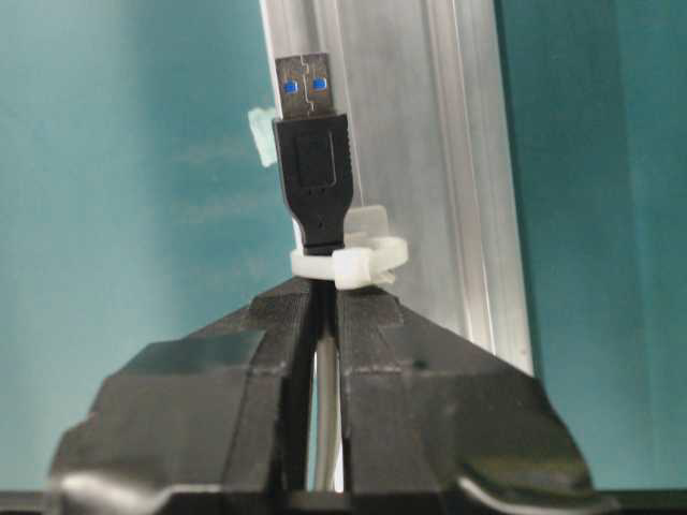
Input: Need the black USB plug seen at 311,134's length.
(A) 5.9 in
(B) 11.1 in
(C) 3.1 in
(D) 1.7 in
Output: D
